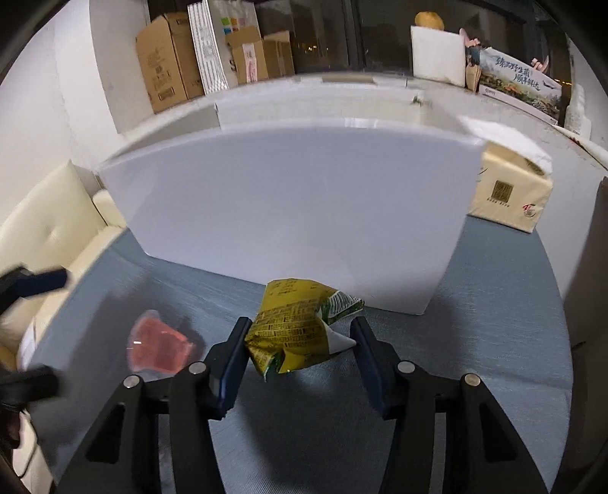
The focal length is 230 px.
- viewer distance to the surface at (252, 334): 9.8 centimeters
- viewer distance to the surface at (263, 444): 10.2 centimeters
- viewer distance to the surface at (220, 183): 11.5 centimeters
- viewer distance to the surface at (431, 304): 14.8 centimeters
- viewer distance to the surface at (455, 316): 13.7 centimeters
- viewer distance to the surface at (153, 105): 63.1 centimeters
